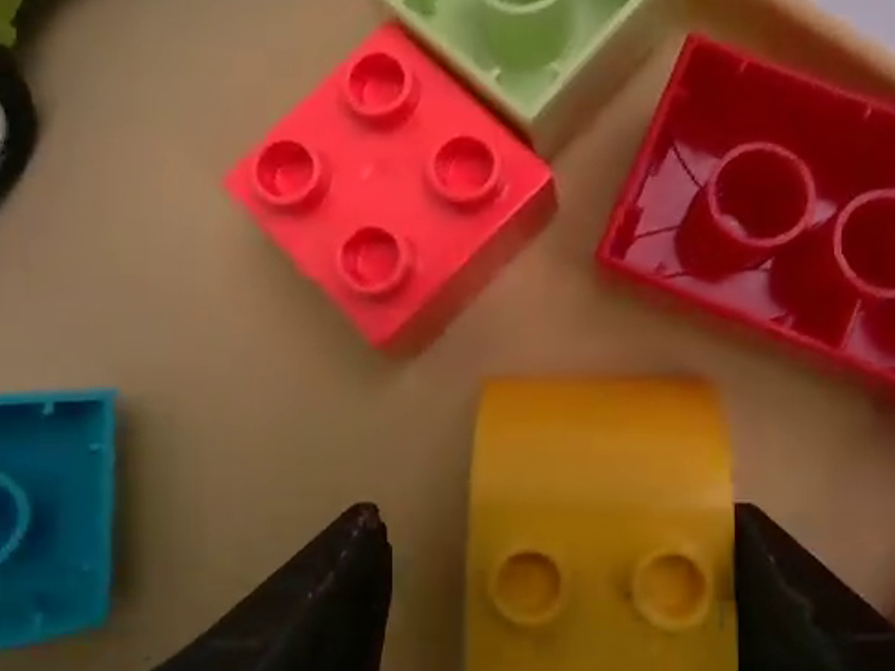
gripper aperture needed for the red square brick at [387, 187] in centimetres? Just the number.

3.4

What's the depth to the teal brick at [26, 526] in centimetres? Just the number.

9.3

